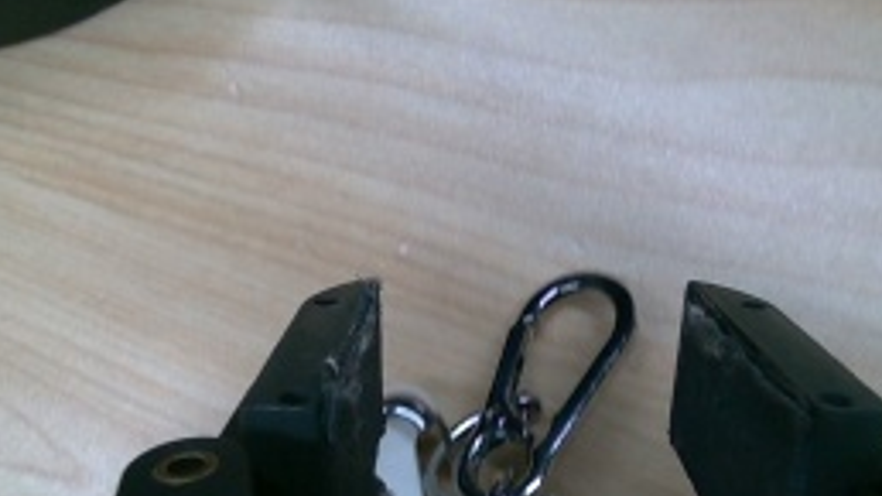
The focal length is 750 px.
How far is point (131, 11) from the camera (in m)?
0.151
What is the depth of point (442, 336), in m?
0.138
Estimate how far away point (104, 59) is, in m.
0.150
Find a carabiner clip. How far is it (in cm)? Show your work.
Location: (504, 425)
Edges: (501, 365), (580, 413)
Apparent span = sqrt((580 - 501)^2 + (413 - 365)^2) = 92 px
Actual span ≈ 1.7 cm
Depth = focal length * actual span / apparent span = 750 * 1.7 / 92 = 13.9 cm
